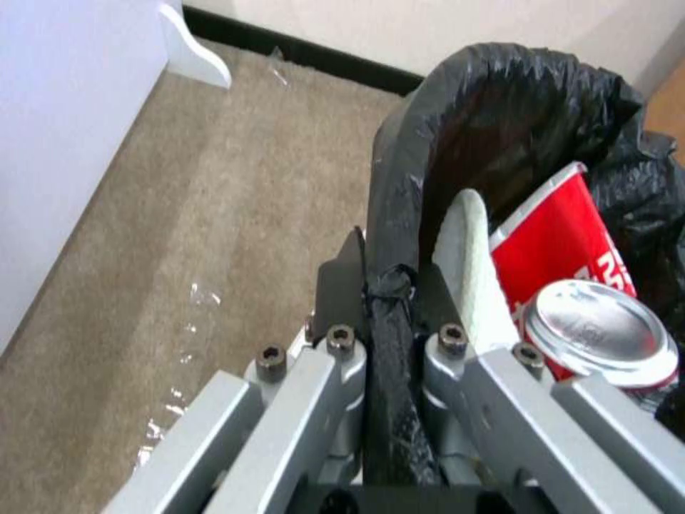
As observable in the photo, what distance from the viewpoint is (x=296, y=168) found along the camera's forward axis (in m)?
0.705

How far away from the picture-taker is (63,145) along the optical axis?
0.497m

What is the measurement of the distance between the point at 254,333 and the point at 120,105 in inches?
15.36

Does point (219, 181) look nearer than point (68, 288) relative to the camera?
No

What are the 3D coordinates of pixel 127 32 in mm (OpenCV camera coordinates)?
(-372, -288, 598)

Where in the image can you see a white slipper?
(468, 265)

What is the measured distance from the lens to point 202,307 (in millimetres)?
549

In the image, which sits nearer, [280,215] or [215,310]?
[215,310]

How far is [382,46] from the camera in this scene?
2.618 ft

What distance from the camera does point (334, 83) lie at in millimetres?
840

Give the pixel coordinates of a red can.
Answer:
(600, 343)

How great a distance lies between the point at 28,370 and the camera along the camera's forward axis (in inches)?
18.37

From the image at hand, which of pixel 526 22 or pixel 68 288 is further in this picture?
pixel 526 22

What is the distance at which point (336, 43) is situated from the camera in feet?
2.657

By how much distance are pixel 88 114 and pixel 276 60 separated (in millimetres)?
423

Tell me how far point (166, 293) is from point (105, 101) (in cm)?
26.1

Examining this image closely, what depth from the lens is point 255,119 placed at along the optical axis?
0.743 m

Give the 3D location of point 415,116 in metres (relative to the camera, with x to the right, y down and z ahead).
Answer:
(0.028, -0.039, 0.132)

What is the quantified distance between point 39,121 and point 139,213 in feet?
0.562
